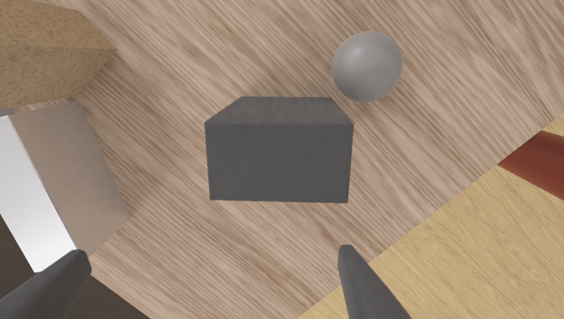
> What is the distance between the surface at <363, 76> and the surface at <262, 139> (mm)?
100 mm
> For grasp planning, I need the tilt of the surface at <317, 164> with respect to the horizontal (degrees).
0 deg
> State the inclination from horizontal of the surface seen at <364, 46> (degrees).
39 deg
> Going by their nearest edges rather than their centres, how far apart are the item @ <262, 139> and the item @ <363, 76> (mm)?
8 mm
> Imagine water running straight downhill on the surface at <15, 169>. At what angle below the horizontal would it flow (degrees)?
0 deg
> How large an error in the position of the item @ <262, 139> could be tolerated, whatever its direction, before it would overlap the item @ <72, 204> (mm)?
135 mm
